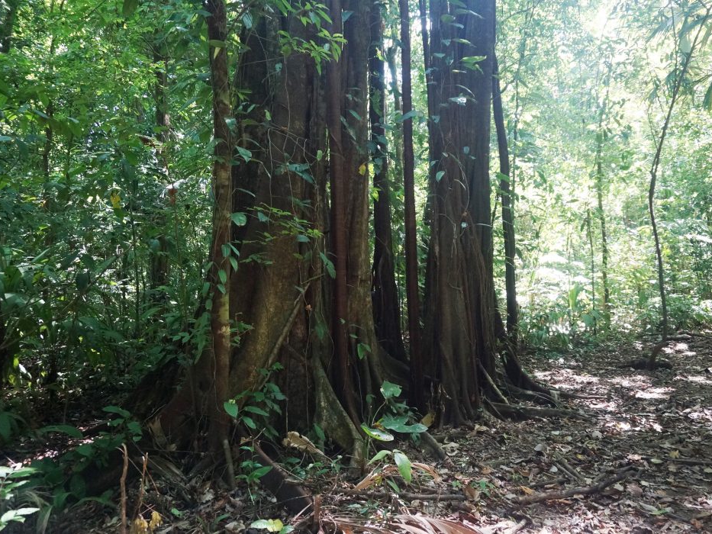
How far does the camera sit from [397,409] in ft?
13.7

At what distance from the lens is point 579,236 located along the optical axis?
11389mm

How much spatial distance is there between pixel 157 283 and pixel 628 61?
759 cm

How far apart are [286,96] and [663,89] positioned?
5.81 m

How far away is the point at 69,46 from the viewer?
6.46m

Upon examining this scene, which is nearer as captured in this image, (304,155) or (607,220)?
(304,155)

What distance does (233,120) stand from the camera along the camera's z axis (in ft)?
9.95

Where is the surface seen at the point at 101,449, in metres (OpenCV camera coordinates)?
(-1.49, 1.07, 3.13)

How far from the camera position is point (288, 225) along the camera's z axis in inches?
140

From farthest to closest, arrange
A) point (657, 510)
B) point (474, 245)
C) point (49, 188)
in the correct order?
point (474, 245) > point (49, 188) > point (657, 510)

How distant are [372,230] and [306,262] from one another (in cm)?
146

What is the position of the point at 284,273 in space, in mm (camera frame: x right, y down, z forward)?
(-527, 48, 3921)

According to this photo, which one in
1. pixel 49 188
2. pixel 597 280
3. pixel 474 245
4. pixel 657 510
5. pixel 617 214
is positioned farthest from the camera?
pixel 617 214

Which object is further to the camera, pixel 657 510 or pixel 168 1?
pixel 168 1

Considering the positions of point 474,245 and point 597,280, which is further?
point 597,280

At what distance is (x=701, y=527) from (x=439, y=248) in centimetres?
270

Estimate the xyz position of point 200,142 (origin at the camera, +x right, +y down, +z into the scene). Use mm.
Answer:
(-1241, -995, 4262)

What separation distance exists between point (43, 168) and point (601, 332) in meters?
8.09

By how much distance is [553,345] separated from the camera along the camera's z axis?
7827mm

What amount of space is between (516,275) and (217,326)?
23.8 feet

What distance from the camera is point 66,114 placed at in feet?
18.5

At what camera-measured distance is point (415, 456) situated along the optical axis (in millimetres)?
3808

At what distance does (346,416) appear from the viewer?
12.4 ft
